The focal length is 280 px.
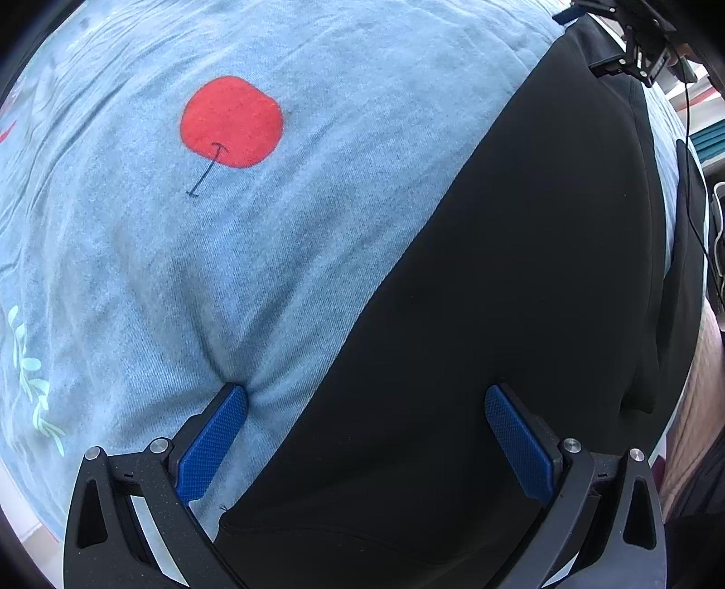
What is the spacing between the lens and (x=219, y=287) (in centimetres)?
9.6

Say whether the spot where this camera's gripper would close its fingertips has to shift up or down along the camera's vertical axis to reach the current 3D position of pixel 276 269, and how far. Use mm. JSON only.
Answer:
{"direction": "up", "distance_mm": 49}

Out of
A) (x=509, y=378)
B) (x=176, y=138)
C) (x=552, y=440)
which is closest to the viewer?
(x=552, y=440)

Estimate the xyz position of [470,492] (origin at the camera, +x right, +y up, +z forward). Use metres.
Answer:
(0.056, -0.097, 0.114)

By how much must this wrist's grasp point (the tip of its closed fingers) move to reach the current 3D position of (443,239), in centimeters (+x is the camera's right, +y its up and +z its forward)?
(4.0, 6.7, 0.1)

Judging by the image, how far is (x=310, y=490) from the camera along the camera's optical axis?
10.4cm

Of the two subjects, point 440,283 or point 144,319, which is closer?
point 144,319

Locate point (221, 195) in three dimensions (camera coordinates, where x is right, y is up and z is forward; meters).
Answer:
(-0.058, 0.045, 0.098)

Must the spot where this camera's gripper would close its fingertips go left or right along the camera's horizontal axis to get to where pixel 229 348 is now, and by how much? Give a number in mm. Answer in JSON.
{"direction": "left", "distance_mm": 51}

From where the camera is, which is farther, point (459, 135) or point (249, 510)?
point (459, 135)

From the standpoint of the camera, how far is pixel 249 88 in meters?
0.101

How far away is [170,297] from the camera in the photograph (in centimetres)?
8.9

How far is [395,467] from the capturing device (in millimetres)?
111

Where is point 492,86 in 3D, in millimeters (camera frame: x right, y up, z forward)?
(105, 179, 157)

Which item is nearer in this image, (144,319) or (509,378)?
(144,319)

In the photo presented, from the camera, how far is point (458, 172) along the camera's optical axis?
143 mm

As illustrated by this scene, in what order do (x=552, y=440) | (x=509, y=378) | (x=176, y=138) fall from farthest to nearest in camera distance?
(x=509, y=378) > (x=176, y=138) > (x=552, y=440)

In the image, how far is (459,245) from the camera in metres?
0.131

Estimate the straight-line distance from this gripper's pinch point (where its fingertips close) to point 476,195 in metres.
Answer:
0.116

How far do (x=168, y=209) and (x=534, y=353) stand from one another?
0.187 m

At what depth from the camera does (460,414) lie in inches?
4.61

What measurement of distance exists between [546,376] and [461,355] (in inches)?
2.30

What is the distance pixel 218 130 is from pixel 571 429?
0.252 meters

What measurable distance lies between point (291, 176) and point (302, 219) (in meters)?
0.023

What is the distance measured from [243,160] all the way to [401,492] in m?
0.167

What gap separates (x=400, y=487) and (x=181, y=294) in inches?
4.95

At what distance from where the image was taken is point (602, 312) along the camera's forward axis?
134mm
